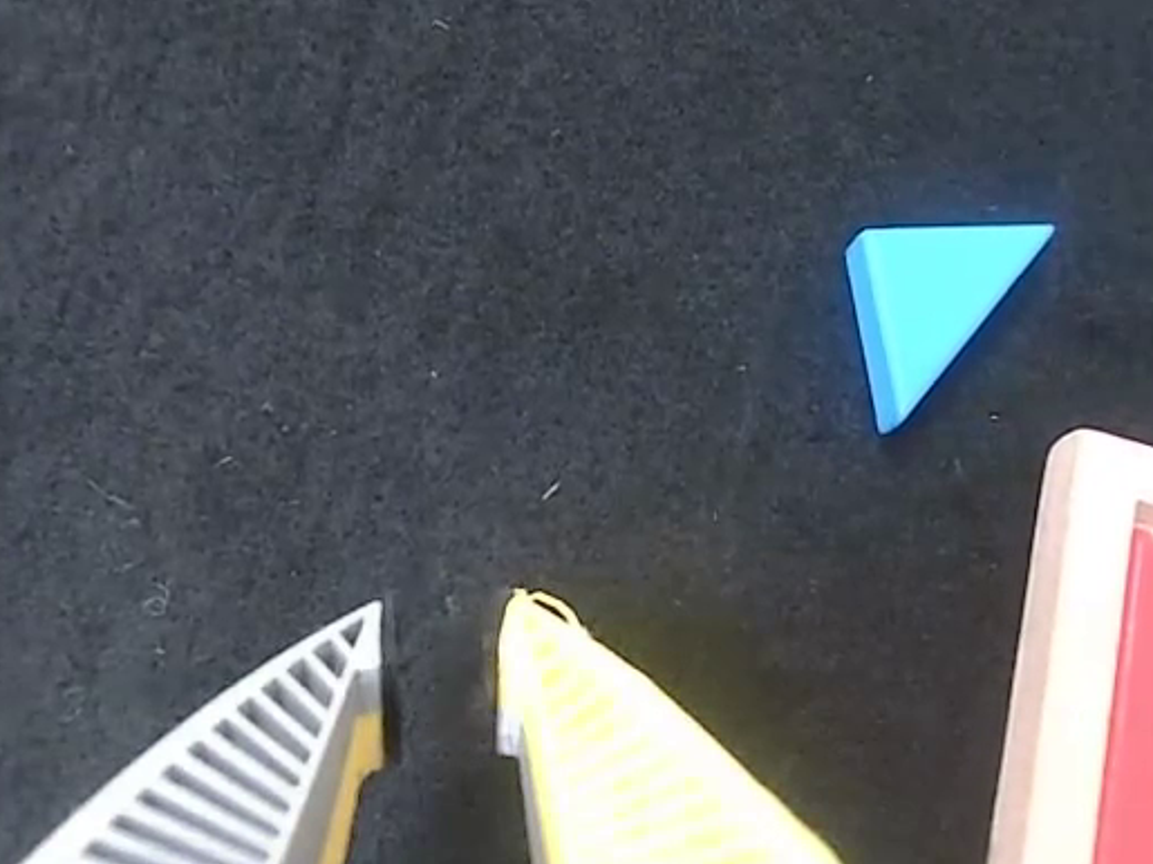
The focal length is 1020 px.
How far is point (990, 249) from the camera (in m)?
0.166
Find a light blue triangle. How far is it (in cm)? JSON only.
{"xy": [932, 312], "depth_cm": 16.3}
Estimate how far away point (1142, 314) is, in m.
0.175
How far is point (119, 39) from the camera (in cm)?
18.5
